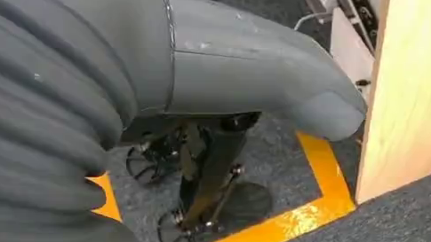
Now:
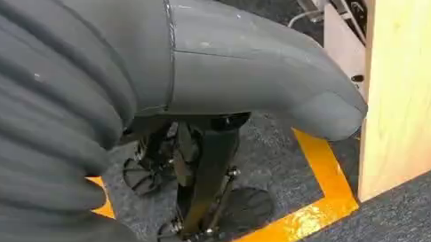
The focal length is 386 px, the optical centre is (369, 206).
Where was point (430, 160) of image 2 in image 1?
[427, 166]
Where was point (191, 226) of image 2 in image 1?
[192, 218]
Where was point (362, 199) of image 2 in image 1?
[359, 201]
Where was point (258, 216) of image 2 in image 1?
[257, 212]
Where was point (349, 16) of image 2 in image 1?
[357, 20]
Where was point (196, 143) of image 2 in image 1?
[204, 141]
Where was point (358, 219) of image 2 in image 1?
[354, 220]
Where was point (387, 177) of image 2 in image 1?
[385, 180]
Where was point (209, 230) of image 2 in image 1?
[209, 223]
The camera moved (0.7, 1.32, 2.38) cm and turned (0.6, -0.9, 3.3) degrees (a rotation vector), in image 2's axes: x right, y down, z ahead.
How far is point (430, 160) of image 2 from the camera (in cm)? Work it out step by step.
Match in image 1: (427, 166)
Lens distortion: small
Without the rotation = (427, 166) rotated by (-0.6, 0.9, -3.3) degrees = (431, 167)
Parallax in y = 167 − 160 = 7 px, too small to triangulate
Depth by eye ≈ 83.8 cm
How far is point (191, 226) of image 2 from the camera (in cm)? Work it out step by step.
Match in image 1: (192, 218)
Lens distortion: small
Without the rotation = (192, 218) rotated by (-0.6, 0.9, -3.3) degrees = (200, 232)
Parallax in x = 200 − 191 = 9 px, too small to triangulate
Depth by eye ≈ 69.7 cm
